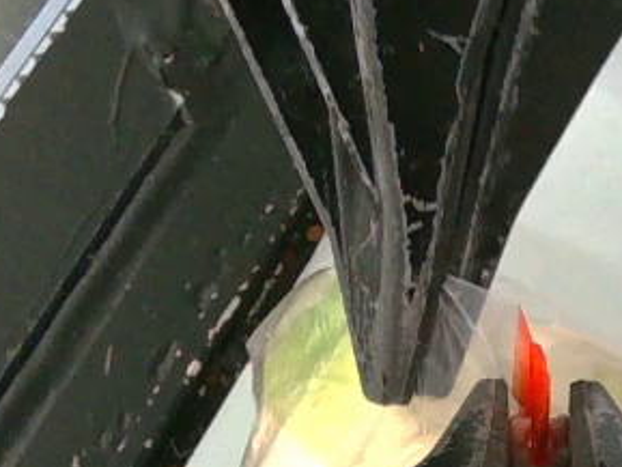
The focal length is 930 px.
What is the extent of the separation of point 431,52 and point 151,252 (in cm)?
28.7

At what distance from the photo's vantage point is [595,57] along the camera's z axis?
0.12 meters

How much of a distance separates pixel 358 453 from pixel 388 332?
47 mm

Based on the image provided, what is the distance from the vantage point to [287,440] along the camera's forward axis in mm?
191

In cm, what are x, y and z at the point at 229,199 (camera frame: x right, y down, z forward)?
(-3.0, -1.3, 38.9)

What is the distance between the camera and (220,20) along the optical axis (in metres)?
0.40

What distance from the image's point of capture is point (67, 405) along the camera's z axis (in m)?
0.38

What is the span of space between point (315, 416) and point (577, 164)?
0.23 meters

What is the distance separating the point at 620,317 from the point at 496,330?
24.5 centimetres

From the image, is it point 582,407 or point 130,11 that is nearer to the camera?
point 582,407

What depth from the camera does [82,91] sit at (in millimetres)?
402

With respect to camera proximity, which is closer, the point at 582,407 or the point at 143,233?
the point at 582,407

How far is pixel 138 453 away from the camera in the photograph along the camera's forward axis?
37.0 cm

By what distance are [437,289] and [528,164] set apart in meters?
0.02

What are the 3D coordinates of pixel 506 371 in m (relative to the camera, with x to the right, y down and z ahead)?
(0.030, 0.021, 0.138)

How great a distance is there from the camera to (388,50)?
0.11m

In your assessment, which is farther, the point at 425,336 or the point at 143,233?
the point at 143,233

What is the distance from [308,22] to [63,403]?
0.27 m

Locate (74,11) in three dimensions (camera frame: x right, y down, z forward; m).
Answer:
(-0.090, -0.087, 0.409)

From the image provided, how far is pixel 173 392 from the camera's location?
1.228ft

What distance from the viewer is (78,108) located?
40.0cm
